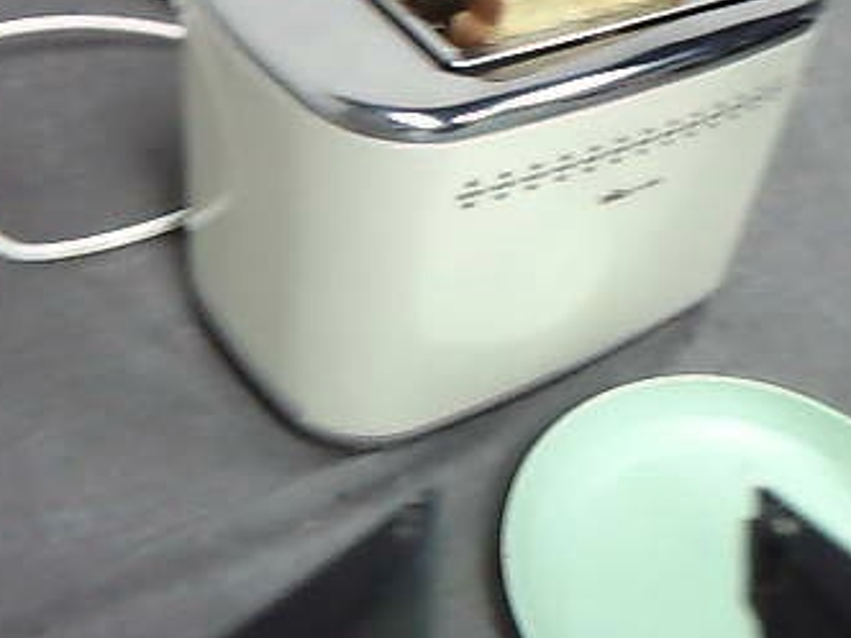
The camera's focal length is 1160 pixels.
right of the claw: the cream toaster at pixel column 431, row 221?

No.

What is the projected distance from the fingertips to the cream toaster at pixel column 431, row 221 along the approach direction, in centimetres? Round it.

27 centimetres.

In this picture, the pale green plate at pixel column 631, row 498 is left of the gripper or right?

Right.

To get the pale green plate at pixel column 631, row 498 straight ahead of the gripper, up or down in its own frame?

Down.

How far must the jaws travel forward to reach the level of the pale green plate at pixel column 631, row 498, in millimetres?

318 millimetres.

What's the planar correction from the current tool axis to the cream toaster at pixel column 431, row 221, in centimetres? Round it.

Left 6 centimetres and down 4 centimetres.

